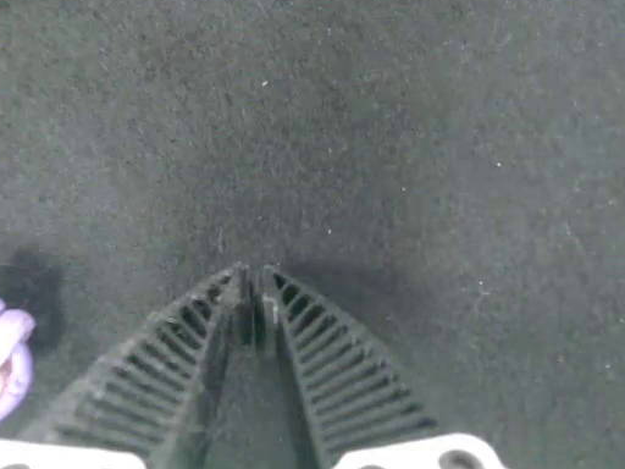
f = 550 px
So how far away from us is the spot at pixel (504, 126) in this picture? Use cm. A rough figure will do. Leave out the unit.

15

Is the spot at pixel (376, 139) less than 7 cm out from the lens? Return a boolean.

False

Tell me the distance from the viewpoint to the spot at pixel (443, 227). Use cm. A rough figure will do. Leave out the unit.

15

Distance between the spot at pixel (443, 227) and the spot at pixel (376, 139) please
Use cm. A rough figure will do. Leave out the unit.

3

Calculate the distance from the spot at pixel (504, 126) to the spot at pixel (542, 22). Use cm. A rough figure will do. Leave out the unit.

3

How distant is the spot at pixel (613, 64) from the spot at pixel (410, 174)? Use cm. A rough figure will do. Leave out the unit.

6

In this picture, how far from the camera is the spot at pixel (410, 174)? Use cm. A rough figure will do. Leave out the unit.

15

